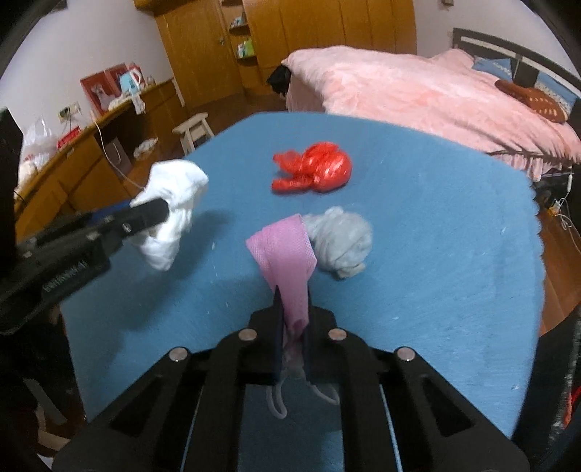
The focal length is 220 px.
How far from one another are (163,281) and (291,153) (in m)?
0.20

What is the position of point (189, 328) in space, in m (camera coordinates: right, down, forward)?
(-0.086, 0.076, 0.163)

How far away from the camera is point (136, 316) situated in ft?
0.58

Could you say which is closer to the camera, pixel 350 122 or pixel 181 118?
pixel 350 122

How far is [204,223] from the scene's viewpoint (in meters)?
0.24

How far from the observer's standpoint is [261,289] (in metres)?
0.18

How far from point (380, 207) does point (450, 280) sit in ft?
0.34

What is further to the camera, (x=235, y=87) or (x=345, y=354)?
(x=235, y=87)

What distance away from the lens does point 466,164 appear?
9.52 inches

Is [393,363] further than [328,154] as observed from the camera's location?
No

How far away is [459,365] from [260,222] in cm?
22.4

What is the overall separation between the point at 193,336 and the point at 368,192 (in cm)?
22.3

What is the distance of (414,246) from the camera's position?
0.586 feet

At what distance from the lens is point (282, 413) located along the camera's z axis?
11.4 cm

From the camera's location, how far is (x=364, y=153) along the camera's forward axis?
28.3 centimetres

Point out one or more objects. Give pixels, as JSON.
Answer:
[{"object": "pink mesh pouch", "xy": [285, 254]}]

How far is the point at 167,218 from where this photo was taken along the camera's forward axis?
0.452ft

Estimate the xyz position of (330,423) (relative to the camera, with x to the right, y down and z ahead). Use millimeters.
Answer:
(25, 119, 105)
